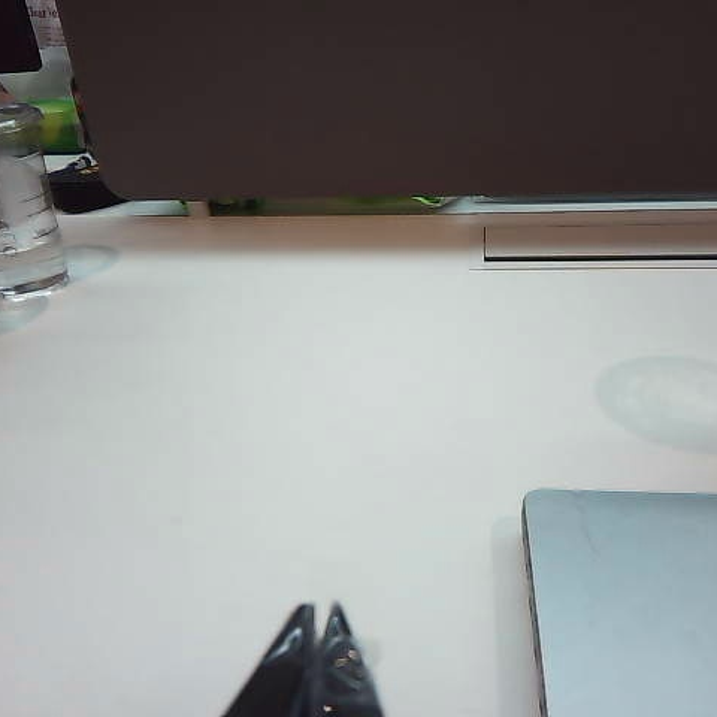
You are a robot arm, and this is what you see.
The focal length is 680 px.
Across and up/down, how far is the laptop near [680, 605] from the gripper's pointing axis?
Right by 11.5 centimeters, down by 11.9 centimeters.

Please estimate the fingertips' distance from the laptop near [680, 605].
19.9 centimeters.

